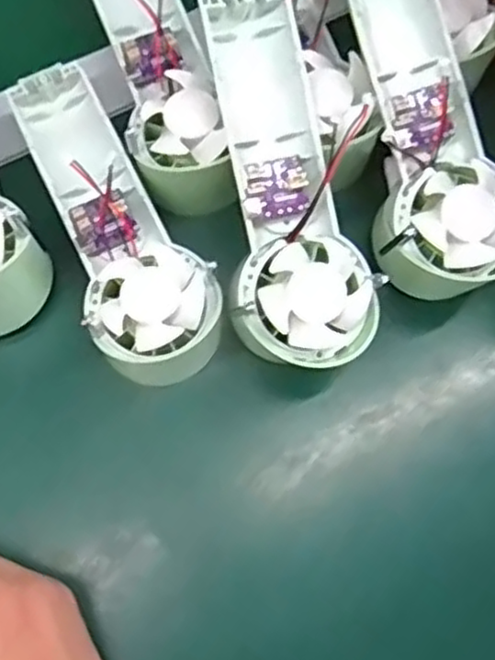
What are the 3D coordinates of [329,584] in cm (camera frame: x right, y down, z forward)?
(6.3, 19.7, 54.5)

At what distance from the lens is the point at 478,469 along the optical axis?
50.1 centimetres

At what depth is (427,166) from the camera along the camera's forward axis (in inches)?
13.51

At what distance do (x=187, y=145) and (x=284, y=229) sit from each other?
0.061 metres

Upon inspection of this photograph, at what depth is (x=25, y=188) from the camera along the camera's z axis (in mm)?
383

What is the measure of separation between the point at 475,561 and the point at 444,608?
4.2cm

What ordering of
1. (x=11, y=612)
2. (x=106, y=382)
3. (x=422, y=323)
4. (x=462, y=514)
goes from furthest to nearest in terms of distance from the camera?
(x=462, y=514)
(x=106, y=382)
(x=422, y=323)
(x=11, y=612)

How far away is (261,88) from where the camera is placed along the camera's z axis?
13.32 inches

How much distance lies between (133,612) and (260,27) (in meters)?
0.439

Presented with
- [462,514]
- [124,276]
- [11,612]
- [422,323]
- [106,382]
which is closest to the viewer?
[11,612]

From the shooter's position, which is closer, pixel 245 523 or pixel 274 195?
pixel 274 195

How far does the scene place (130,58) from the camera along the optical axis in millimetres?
370

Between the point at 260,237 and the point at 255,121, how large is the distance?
2.11 inches

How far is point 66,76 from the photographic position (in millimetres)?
372

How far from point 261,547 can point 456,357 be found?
213 mm

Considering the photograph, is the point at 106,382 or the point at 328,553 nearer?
the point at 106,382

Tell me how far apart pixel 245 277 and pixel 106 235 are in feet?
0.239

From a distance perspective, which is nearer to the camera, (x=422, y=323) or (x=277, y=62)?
(x=277, y=62)

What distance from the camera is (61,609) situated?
0.286 metres

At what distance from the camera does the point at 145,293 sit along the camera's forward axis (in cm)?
31.7

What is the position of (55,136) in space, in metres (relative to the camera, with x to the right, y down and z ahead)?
(-0.099, -0.099, 0.369)

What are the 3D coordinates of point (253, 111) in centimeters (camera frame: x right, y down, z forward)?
(0.2, -10.0, 33.6)

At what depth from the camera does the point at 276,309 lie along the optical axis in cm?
31.1
